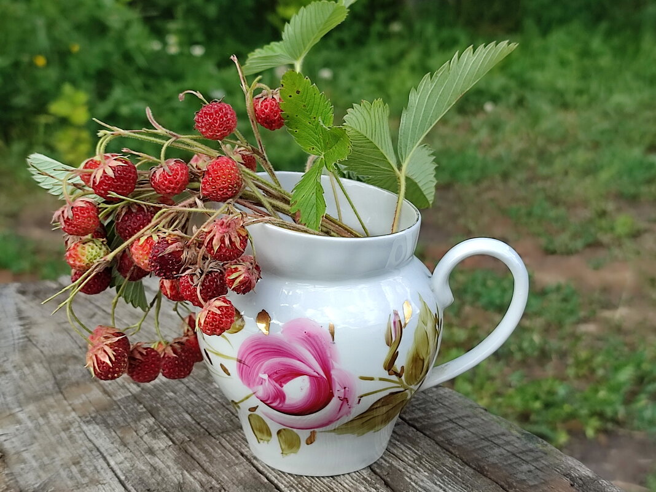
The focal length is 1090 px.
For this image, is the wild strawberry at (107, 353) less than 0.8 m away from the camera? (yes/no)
yes
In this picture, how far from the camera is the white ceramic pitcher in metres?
roughly 0.371 m
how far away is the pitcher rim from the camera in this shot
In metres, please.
roughly 0.365 m
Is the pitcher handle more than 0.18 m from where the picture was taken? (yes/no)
yes
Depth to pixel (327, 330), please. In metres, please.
roughly 0.371 m
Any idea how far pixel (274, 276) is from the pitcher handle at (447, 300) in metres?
roughly 0.068 m
